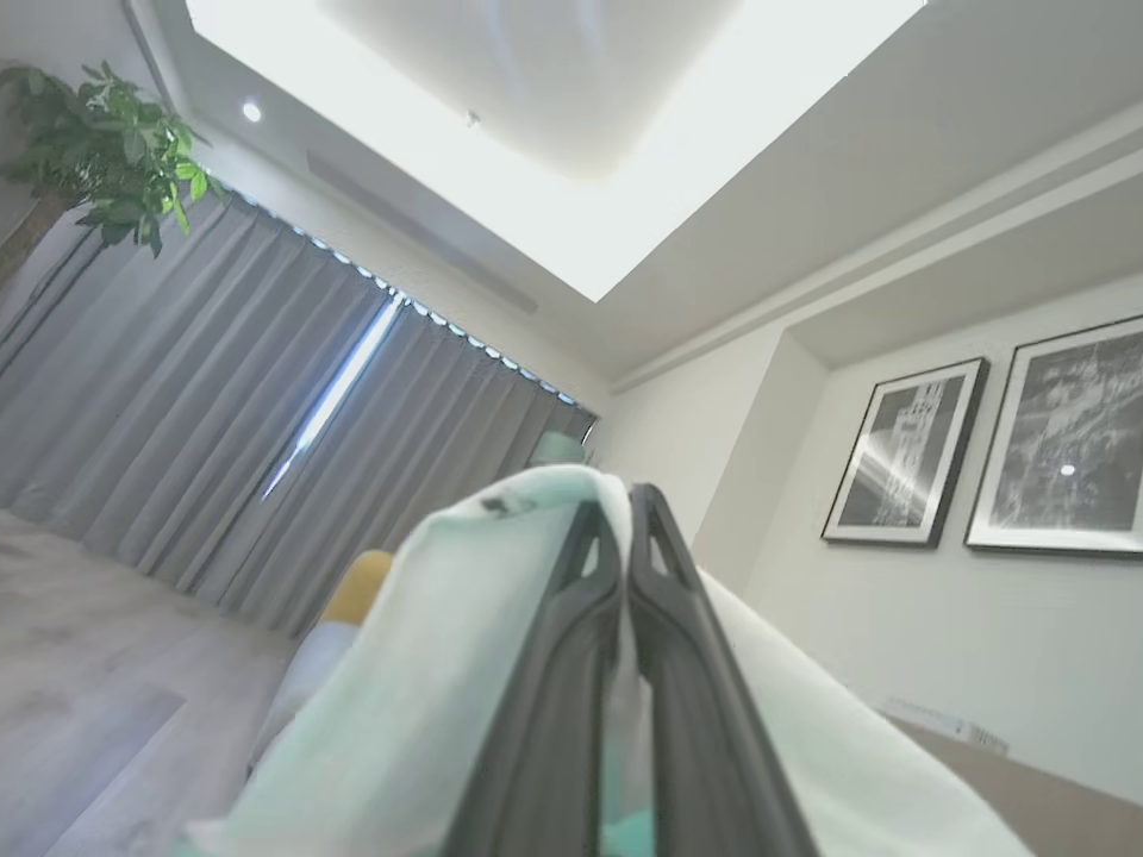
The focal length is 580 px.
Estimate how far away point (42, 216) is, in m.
2.290
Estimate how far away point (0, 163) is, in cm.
219.8
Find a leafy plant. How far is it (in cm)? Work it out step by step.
Position in the image: (102, 158)
Endpoints: (65, 204), (139, 92)
Apparent size = sqrt((139 - 65)**2 + (204 - 92)**2) = 134 px
Actual size ~ 57.0 cm
Distance = focal length * actual size / apparent size = 580 * 57.0 / 134 = 246.7 cm
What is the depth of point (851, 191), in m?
1.951
